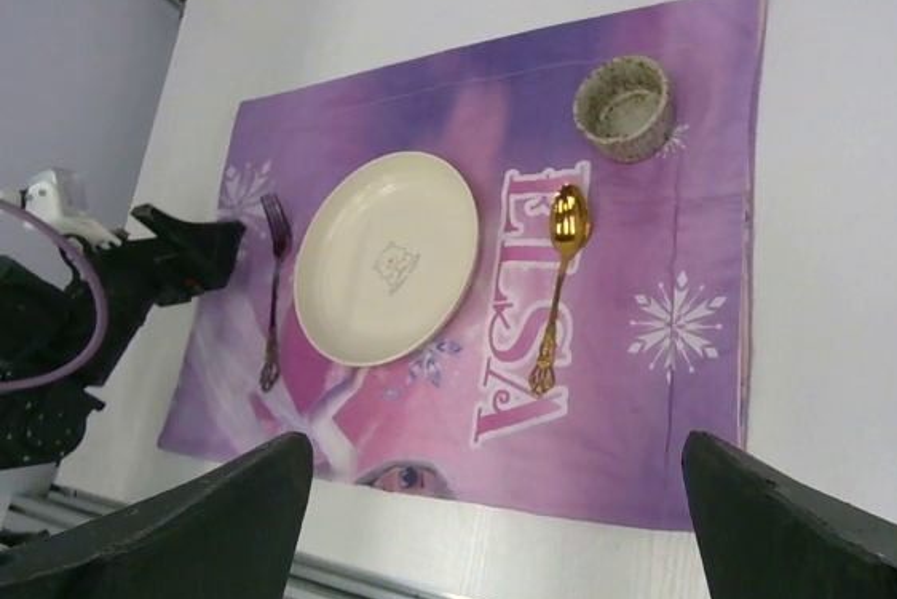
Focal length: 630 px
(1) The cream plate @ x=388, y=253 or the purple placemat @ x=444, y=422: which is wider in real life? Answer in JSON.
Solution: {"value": "purple placemat"}
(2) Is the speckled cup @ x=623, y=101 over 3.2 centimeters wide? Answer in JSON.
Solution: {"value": true}
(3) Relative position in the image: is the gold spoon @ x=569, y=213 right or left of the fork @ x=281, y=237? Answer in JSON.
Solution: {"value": "right"}
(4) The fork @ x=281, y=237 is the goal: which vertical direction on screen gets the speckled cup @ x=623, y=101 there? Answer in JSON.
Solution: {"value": "down"}
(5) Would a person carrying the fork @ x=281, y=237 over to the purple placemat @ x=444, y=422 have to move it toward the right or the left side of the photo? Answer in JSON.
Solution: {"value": "right"}
